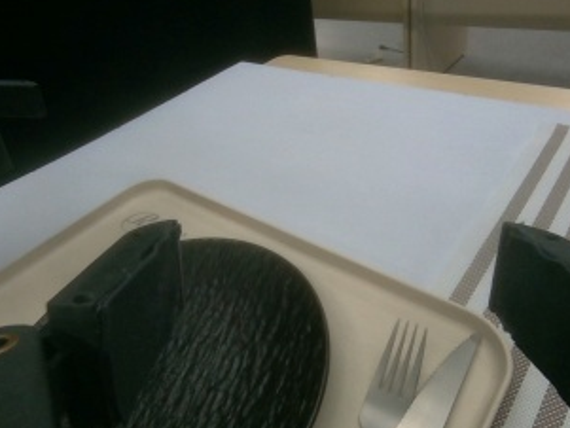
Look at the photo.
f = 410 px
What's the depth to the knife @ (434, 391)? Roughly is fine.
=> 22 cm.
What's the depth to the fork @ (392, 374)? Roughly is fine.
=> 23 cm.
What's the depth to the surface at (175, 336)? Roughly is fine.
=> 27 cm.
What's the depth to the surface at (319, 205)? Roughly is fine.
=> 37 cm.
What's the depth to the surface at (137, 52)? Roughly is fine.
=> 119 cm.
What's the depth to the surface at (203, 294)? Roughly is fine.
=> 29 cm.
